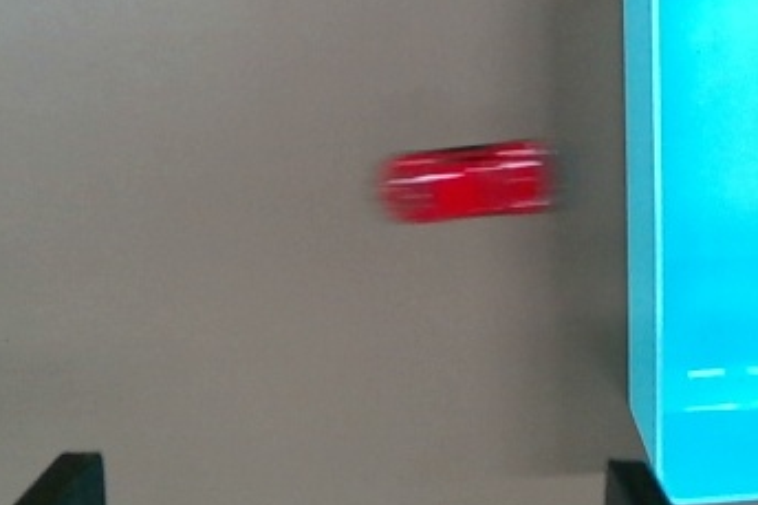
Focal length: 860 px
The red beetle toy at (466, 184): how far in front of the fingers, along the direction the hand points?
15.7 in.
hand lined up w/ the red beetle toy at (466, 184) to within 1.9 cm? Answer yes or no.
No.
